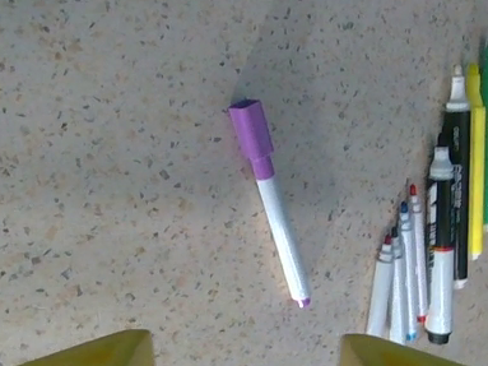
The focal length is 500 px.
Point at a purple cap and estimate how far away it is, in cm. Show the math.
Location: (247, 116)
Endpoints: (243, 101), (268, 177)
Span in the image = sqrt((268 - 243)^2 + (177 - 101)^2) = 80 px
Actual span: about 3.6 cm
Depth = focal length * actual span / span in the image = 500 * 3.6 / 80 = 22.5 cm
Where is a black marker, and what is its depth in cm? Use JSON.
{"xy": [458, 107], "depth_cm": 28.8}
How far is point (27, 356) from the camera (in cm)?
18.5
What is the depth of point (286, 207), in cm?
24.1
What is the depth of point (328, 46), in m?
0.24
